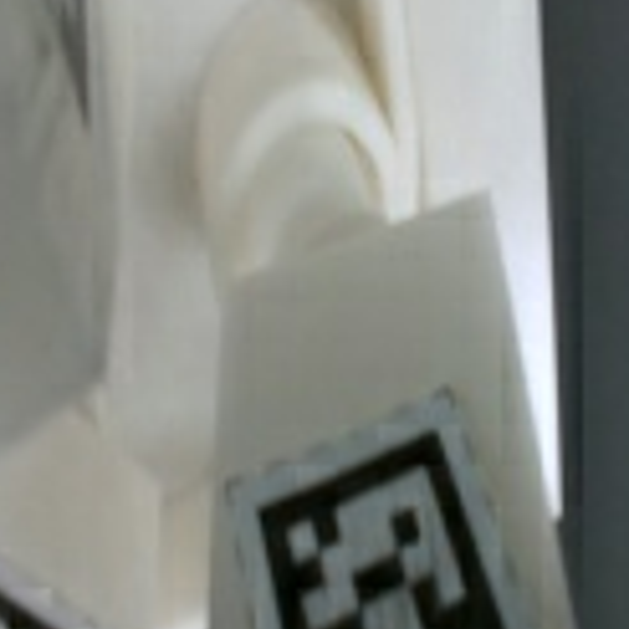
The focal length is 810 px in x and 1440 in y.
> How much extra depth does the surface at (590,386) have over the surface at (498,23) in cm? Leave out the unit.
7.1
> How far off is the surface at (283,43) from whoever took this picture in cm? Leave out the unit.
12.6
> Tell me how far into the scene the surface at (237,84) sits, measured from the camera. [cm] Leave out the unit.
13.0
> In this picture, how far from the camera is the surface at (483,120) in cm? Leave out the unit.
12.9
> What's the camera's distance to the surface at (74,554) in cm? Leave out the unit.
12.0
> camera to the surface at (360,140) distance pls
[cm] Leave out the unit.
11.6
> Measure the straight-line distance from the surface at (360,140) to the surface at (498,23). [cm] Leave out the unit.
2.6
